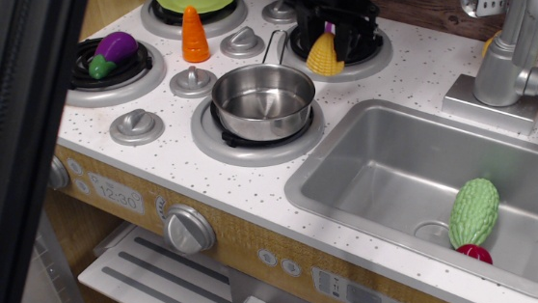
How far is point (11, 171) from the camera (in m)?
0.20
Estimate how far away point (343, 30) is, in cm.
55.5
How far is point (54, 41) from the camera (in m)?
0.21
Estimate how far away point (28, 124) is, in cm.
20.5
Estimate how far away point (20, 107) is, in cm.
20.3
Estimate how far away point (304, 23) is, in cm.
57.6
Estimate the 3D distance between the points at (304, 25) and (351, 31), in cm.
5.3
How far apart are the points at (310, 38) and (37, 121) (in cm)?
42.8
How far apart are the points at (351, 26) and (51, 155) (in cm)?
39.3
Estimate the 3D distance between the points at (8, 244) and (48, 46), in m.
0.07
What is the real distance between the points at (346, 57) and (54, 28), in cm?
41.6
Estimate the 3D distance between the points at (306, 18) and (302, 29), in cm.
1.8
